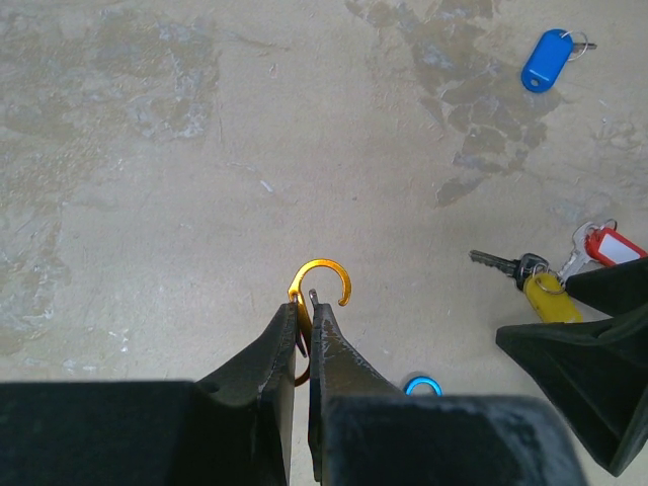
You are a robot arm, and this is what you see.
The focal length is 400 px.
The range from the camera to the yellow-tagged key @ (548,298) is 24.2 centimetres.
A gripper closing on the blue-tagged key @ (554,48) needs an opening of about 2.2 centimetres.
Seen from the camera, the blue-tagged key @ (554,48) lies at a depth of 25.9 centimetres.
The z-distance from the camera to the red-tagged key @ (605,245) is 25.2 centimetres.
